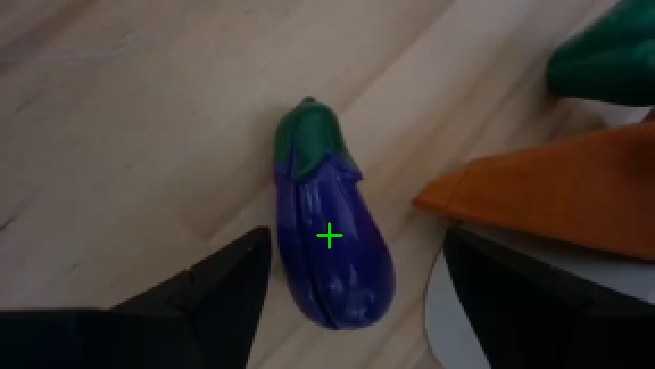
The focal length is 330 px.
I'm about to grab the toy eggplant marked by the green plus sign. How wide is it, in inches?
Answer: 1.1 inches
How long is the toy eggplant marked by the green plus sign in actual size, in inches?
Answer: 2.7 inches
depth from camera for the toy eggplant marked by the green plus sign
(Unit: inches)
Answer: 3.7 inches
